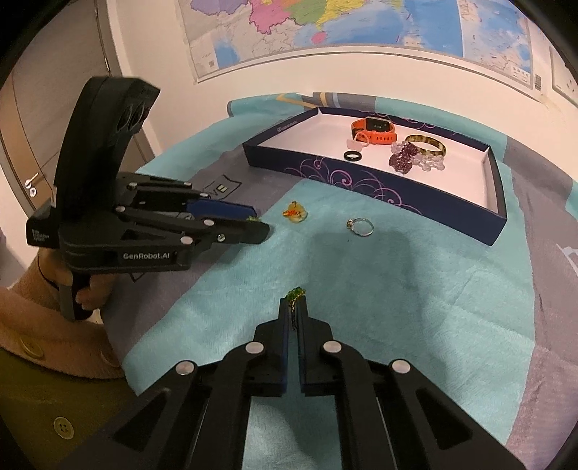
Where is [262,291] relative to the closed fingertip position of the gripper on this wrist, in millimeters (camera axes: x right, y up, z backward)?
(-20, 8, -19)

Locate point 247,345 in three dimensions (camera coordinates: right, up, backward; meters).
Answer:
(-0.016, -0.037, -0.079)

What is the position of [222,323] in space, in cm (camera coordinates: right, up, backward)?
(-4.5, -4.8, -13.6)

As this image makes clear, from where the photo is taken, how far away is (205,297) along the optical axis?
0.499ft

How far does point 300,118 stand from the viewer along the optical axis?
1.044 ft

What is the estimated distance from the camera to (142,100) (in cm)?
9.5

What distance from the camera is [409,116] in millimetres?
297

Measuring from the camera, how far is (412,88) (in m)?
0.270

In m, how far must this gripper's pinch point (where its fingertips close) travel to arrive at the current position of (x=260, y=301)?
0.026

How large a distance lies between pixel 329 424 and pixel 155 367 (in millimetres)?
118

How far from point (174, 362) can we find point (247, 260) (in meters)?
0.095

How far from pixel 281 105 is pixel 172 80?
62.5 centimetres

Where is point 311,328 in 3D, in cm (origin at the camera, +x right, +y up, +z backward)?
(0.9, -3.4, -9.4)

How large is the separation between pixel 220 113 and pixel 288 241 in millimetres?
687

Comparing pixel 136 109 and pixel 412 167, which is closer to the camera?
pixel 136 109

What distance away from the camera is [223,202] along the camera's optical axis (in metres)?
0.175

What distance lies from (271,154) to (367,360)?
23.0cm

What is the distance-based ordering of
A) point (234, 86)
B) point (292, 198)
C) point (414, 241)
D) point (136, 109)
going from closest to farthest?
1. point (136, 109)
2. point (414, 241)
3. point (292, 198)
4. point (234, 86)

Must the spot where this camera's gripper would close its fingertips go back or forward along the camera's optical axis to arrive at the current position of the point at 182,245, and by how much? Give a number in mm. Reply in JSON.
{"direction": "back", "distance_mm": 20}

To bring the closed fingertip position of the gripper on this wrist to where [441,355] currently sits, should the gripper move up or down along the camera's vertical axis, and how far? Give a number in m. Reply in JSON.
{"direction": "down", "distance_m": 0.024}

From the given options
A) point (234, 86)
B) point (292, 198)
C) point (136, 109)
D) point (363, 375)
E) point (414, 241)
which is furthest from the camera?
point (234, 86)

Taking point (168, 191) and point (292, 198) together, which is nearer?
point (168, 191)

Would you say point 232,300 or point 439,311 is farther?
point 232,300

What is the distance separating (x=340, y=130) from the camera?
1.020 feet

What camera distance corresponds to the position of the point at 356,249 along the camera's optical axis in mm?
159

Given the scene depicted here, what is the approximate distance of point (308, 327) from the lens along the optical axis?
0.310ft

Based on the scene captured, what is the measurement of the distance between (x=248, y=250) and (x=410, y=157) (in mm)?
213
